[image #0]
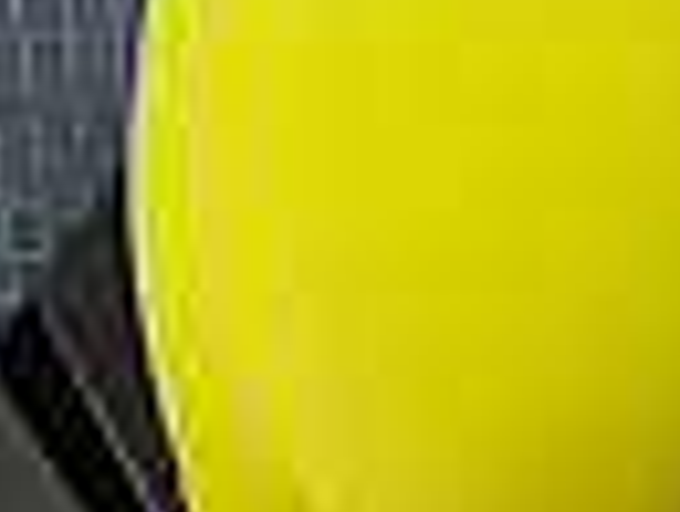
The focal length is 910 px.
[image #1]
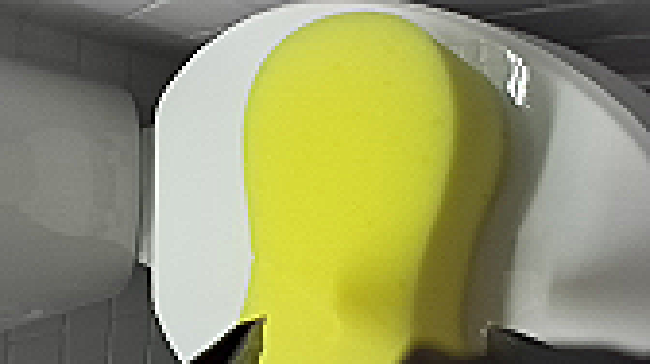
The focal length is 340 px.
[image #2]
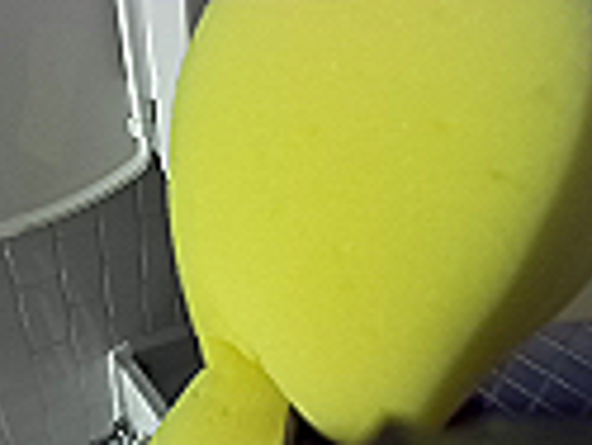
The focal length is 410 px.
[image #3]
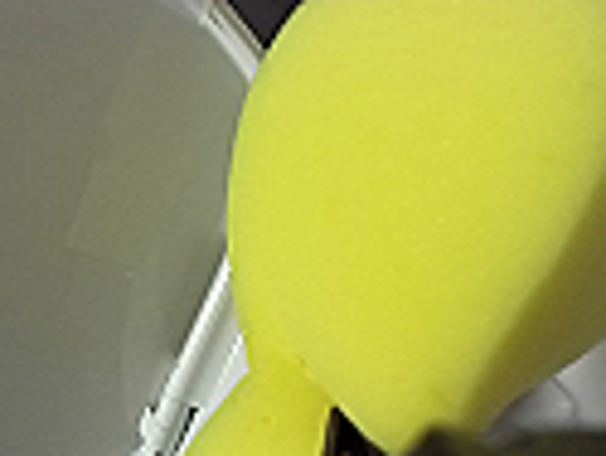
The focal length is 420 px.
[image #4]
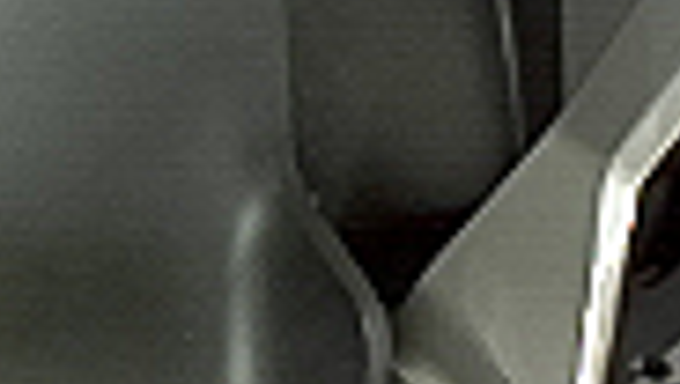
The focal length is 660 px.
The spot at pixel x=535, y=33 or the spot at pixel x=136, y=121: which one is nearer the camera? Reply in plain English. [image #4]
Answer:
Comparing how far the spot at pixel x=535, y=33 and the spot at pixel x=136, y=121 are from the camera, the nearer is the spot at pixel x=136, y=121.
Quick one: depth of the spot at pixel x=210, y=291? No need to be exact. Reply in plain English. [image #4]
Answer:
Along the camera's viewing axis, the spot at pixel x=210, y=291 is 24 cm out.
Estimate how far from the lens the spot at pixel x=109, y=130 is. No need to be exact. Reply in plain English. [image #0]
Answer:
The distance from the camera to the spot at pixel x=109, y=130 is 74 cm.
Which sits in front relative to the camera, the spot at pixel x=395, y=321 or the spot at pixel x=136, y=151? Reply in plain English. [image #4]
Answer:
For the spot at pixel x=395, y=321 versus the spot at pixel x=136, y=151, closer to the camera is the spot at pixel x=136, y=151.
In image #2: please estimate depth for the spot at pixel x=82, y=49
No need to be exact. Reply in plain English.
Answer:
By my estimate, the spot at pixel x=82, y=49 is 37 cm from the camera.
